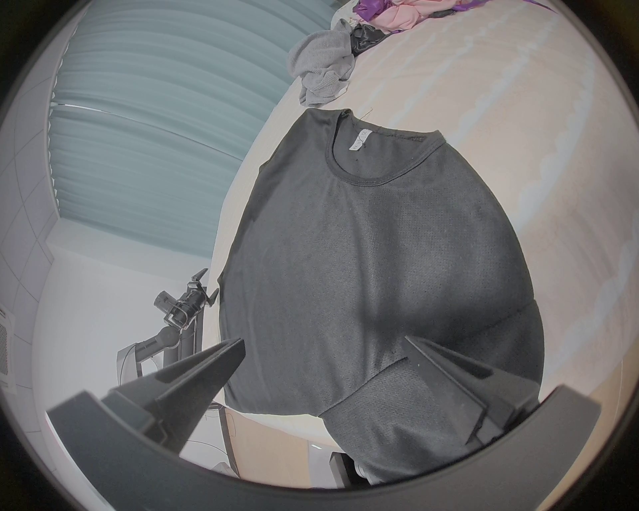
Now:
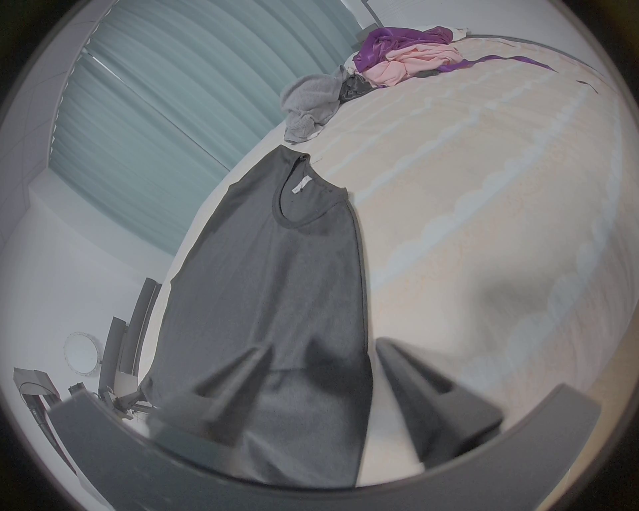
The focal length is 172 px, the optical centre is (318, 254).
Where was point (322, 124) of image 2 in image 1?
[345, 79]
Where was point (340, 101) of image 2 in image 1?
[354, 53]
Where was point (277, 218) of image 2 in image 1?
[347, 180]
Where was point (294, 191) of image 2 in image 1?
[352, 149]
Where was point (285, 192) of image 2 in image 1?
[339, 153]
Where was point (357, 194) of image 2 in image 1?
[447, 136]
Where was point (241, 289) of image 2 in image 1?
[328, 268]
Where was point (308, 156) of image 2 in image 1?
[350, 111]
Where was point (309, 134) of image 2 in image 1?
[336, 91]
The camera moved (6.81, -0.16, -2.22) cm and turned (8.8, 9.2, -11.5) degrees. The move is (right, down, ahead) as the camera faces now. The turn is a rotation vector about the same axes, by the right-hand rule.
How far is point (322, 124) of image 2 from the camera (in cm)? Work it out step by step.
Match in image 1: (345, 79)
Lens distortion: too large to triangulate
Depth ≈ 34.5 cm
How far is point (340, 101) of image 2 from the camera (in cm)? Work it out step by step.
Match in image 1: (354, 53)
Lens distortion: too large to triangulate
Depth ≈ 36.5 cm
